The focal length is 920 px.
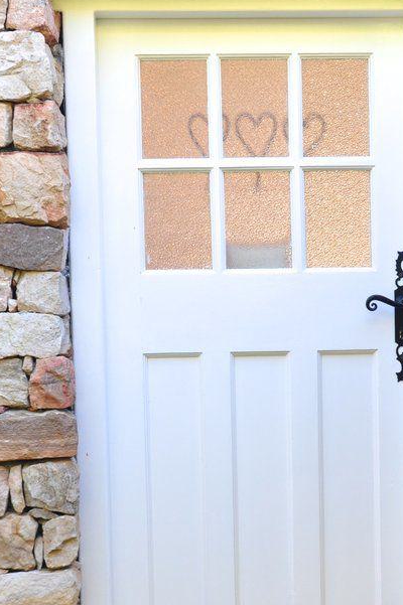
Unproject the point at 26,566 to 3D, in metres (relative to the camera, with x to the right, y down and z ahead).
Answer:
(-0.46, 0.70, 2.41)

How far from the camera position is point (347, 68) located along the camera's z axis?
266 centimetres

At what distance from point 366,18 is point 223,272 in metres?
0.81

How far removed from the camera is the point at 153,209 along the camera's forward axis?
105 inches

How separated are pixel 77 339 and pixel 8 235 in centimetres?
34

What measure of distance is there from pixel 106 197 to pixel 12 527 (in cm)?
94

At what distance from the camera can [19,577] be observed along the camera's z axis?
2.41 m

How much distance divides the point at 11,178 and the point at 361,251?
0.97 meters

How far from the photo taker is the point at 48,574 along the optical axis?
2409 millimetres

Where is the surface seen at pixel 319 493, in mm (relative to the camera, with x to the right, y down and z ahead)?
(338, 548, 2577)

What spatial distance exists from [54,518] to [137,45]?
1.32 meters

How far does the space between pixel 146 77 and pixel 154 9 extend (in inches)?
7.0

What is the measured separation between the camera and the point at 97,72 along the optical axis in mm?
2651

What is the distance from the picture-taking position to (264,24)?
8.70 feet

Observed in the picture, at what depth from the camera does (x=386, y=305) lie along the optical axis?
261cm

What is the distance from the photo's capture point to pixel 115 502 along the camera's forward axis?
102 inches

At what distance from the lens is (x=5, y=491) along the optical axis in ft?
7.93

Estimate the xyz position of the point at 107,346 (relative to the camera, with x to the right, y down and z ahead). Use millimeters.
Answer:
(-264, 128, 2615)
